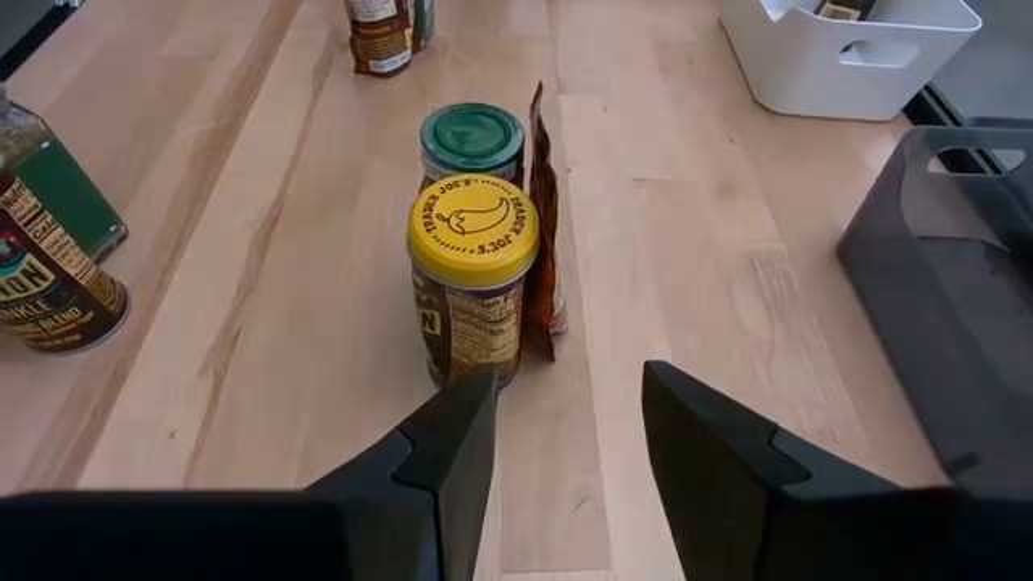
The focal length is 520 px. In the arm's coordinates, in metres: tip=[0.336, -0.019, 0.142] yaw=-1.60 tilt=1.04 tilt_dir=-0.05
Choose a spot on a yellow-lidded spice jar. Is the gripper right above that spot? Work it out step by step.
Yellow-lidded spice jar: at (472, 217)
Spot straight below the gripper: (532, 551)
Gap right in the picture ≈ -0.027 m
Gap up in the picture ≈ 0.086 m
Picture right, in the arm's axes = (cos(yaw), sin(yaw)) = (cos(-1.60), sin(-1.60)) = (-0.029, -1.000)
Picture up, in the arm's axes = (-sin(yaw), cos(yaw)) = (1.000, -0.029)
Move = gap right × picture right + gap up × picture up = -0.027 × (-0.029, -1.000) + 0.086 × (1.000, -0.029) = (0.087, 0.025) m
Goal = tip + move = (0.336, -0.019) + (0.087, 0.025) = (0.423, 0.006) m
Distance to move = √(0.087² + 0.025²) = 0.091 m
Lined up (within 0.02 m)? 0.091 ≥ 0.02, so no
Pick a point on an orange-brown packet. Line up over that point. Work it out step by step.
Orange-brown packet: at (543, 291)
Spot straight below the gripper: (532, 551)
Gap right in the picture ≈ 0.002 m
Gap up in the picture ≈ 0.084 m
Picture right, in the arm's axes = (cos(yaw), sin(yaw)) = (cos(-1.60), sin(-1.60)) = (-0.029, -1.000)
Picture up, in the arm's axes = (-sin(yaw), cos(yaw)) = (1.000, -0.029)
Move = gap right × picture right + gap up × picture up = 0.002 × (-0.029, -1.000) + 0.084 × (1.000, -0.029) = (0.084, -0.004) m
Goal = tip + move = (0.336, -0.019) + (0.084, -0.004) = (0.420, -0.023) m
Distance to move = √(0.084² + (-0.004)²) = 0.084 m
Lined up before moving (within 0.02 m)? 0.084 ≥ 0.02, so no
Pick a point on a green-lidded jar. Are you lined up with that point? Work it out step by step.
Green-lidded jar: at (472, 134)
Spot straight below the gripper: (532, 551)
Gap right in the picture ≈ -0.030 m
Gap up in the picture ≈ 0.136 m
Picture right, in the arm's axes = (cos(yaw), sin(yaw)) = (cos(-1.60), sin(-1.60)) = (-0.029, -1.000)
Picture up, in the arm's axes = (-sin(yaw), cos(yaw)) = (1.000, -0.029)
Move = gap right × picture right + gap up × picture up = -0.030 × (-0.029, -1.000) + 0.136 × (1.000, -0.029) = (0.137, 0.026) m
Goal = tip + move = (0.336, -0.019) + (0.137, 0.026) = (0.473, 0.007) m
Distance to move = √(0.137² + 0.026²) = 0.139 m
Lined up (within 0.02 m)? 0.139 ≥ 0.02, so no
